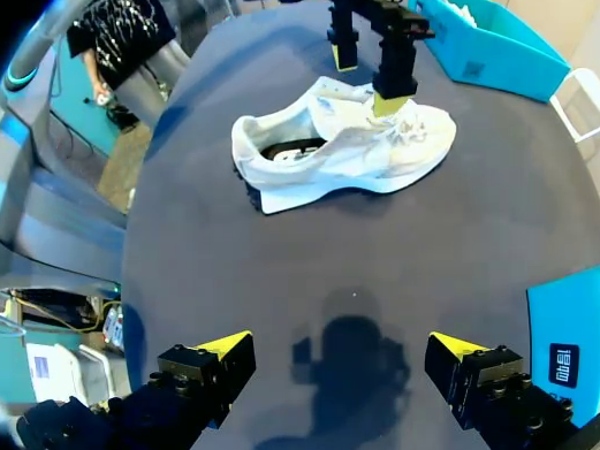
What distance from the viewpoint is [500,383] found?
1.93 inches

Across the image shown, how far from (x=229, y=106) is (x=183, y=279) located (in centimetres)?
32.2

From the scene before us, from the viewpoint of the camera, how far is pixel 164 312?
30.7 cm

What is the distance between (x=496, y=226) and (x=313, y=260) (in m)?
0.26

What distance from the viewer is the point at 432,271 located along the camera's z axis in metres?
0.25

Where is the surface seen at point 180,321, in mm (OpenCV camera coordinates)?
(-177, 130, 298)

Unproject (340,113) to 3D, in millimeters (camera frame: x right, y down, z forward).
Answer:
(39, -123, 243)

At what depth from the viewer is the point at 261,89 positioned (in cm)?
42.1

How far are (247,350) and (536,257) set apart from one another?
1.242 feet

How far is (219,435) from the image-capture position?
0.23m

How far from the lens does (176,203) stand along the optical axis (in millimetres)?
365

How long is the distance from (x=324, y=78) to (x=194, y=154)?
0.27 metres

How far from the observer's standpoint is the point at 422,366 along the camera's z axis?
0.715 feet

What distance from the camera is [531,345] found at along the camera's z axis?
181 millimetres

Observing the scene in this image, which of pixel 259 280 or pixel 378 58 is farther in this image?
pixel 378 58

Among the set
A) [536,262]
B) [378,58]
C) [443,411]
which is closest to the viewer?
[443,411]

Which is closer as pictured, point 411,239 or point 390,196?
point 411,239
